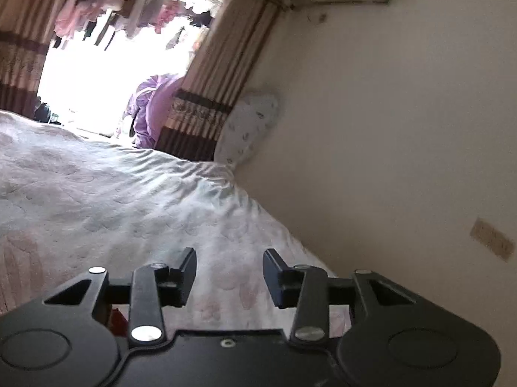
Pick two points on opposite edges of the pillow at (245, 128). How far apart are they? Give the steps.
Actual size ≈ 32.0 cm
Edges: (228, 116), (262, 139)
Size in pixels = √((262 - 228)² + (139 - 116)²) = 41 px
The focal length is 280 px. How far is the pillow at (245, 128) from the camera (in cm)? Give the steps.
Depth = focal length · actual size / size in pixels = 280 · 32.0 / 41 = 218.5 cm
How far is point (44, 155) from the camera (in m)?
0.897
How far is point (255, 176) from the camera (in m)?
2.138
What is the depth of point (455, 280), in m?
0.964
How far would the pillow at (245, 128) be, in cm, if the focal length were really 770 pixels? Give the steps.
Depth = focal length · actual size / size in pixels = 770 · 32.0 / 41 = 601.0 cm
